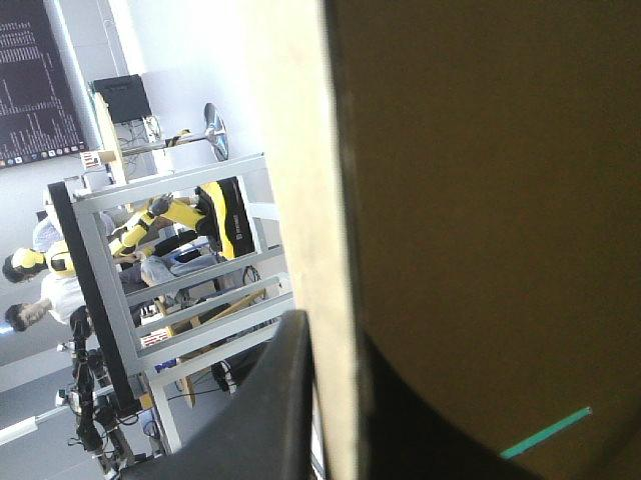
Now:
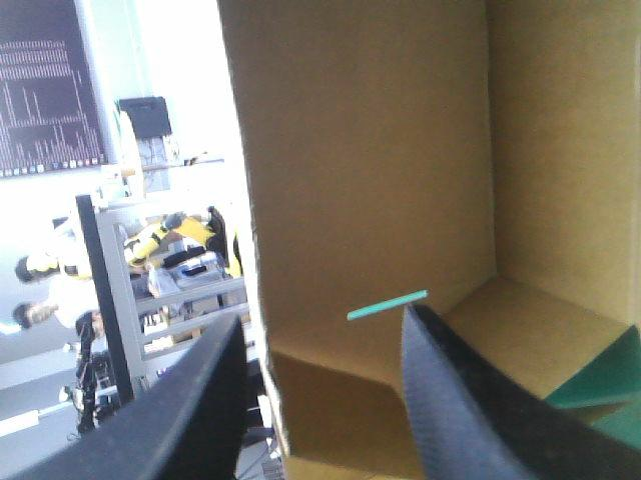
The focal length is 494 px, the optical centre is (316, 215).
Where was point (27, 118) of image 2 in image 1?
[0, 107]
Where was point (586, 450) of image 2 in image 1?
on the gripper
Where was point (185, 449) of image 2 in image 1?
on the gripper
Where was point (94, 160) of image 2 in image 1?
[74, 147]
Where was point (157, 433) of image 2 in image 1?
on the gripper
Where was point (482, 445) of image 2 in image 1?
on the gripper
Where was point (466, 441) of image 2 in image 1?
on the gripper
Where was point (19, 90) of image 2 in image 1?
out of view
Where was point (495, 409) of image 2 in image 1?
on the gripper
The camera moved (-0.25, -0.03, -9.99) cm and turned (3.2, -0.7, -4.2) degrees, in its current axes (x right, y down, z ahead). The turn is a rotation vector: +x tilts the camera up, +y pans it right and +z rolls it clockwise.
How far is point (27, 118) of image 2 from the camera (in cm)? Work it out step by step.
Same point in image 1: (0, 107)
Lens distortion: small
Without the rotation = (0, 107) rotated by (-3.2, 0.7, 4.2) degrees = (20, 114)
Parallax in x = 20 - 27 = -7 px, too small to triangulate
Depth ≈ 351.5 cm
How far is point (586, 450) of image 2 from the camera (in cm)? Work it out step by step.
Same point in image 1: it moves with the camera, so can't triangulate
Depth ≈ 6.2 cm
